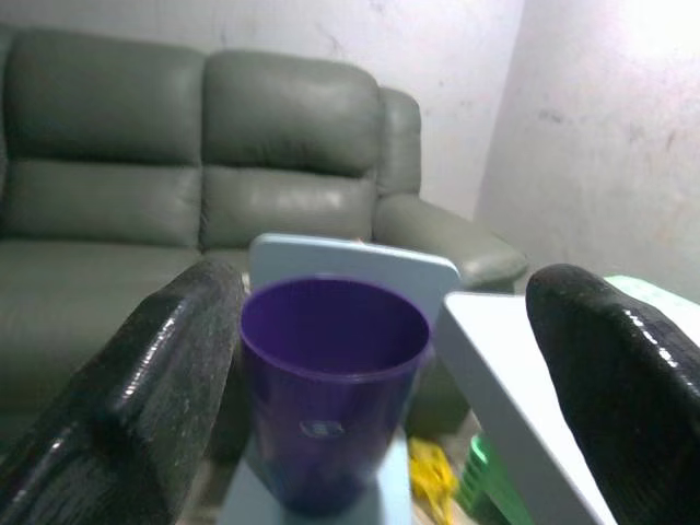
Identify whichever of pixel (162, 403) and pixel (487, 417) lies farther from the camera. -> pixel (487, 417)
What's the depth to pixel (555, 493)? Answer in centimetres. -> 23.2cm
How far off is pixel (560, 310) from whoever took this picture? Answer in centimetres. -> 8.6cm
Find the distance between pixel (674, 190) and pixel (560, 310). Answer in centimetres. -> 113.5cm
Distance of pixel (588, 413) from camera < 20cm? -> yes
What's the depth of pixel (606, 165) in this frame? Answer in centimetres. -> 116.5cm
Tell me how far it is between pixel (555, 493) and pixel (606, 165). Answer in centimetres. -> 116.0cm
